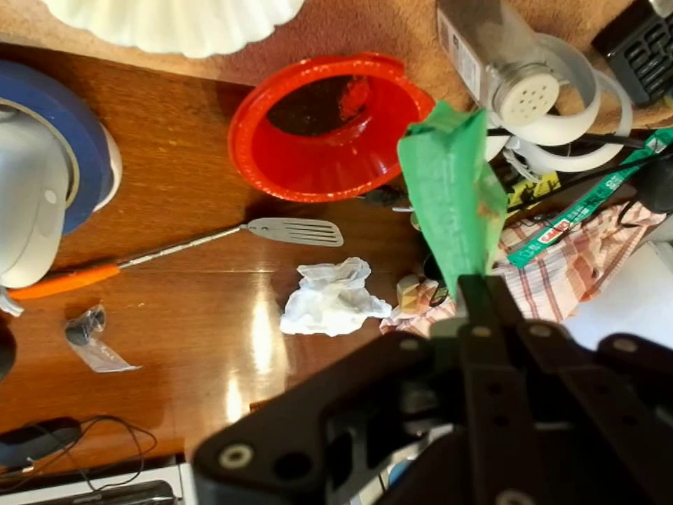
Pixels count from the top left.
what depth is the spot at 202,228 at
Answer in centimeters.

48.2 cm

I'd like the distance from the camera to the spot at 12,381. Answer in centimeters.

60.3 cm

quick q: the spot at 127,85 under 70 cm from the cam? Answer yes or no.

yes

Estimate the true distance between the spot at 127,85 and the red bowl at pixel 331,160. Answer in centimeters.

15.5 cm

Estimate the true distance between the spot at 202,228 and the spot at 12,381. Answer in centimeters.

31.0 cm

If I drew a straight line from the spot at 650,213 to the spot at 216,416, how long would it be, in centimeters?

73.9 cm

